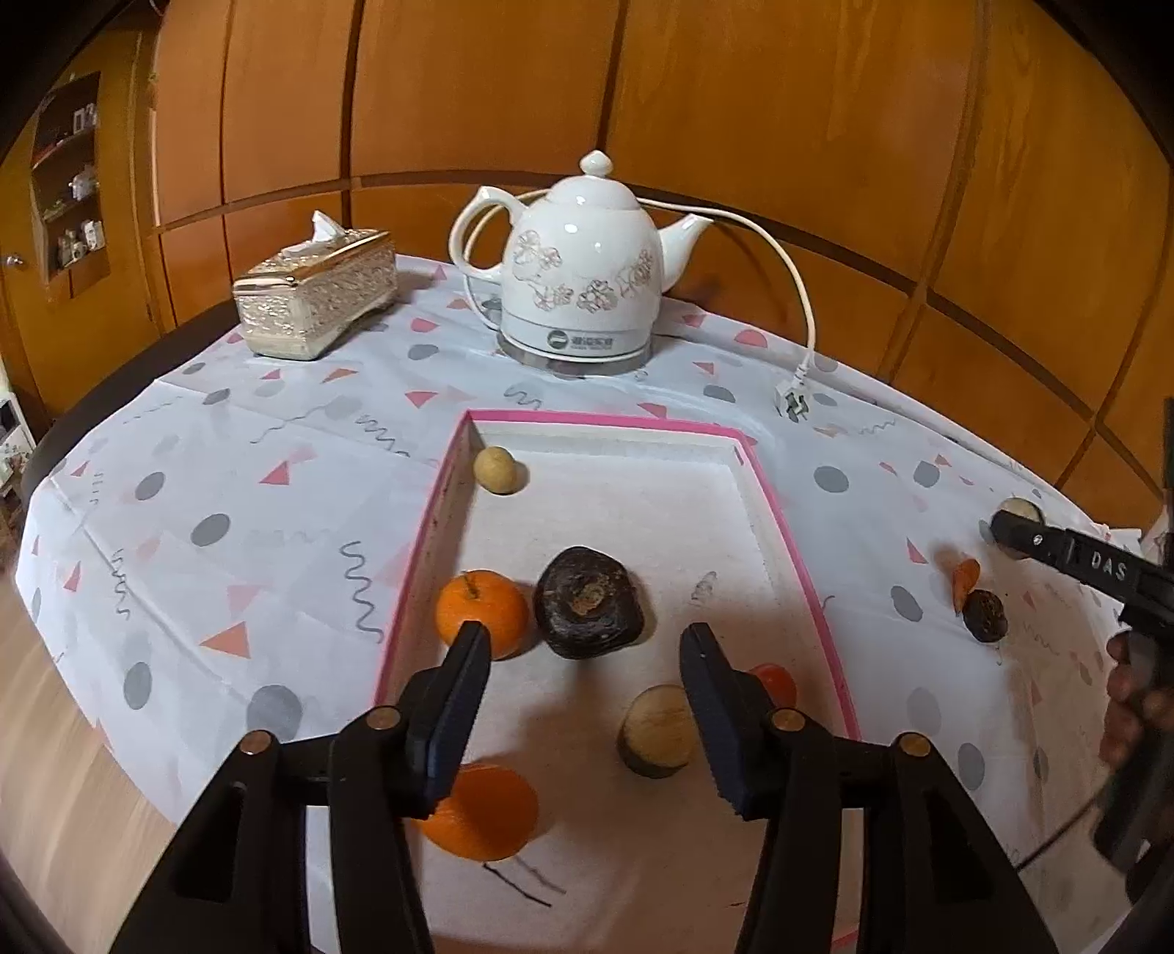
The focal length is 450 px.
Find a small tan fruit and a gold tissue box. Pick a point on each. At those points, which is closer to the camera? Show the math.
Small tan fruit: at (495, 468), depth ≈ 25.2 cm
Gold tissue box: at (299, 299), depth ≈ 32.5 cm
Compare the depths: 25.2 < 32.5
Answer: small tan fruit
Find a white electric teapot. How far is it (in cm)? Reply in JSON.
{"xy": [585, 269], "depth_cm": 31.7}
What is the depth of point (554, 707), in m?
0.175
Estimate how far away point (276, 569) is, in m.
0.204
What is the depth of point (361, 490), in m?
0.254
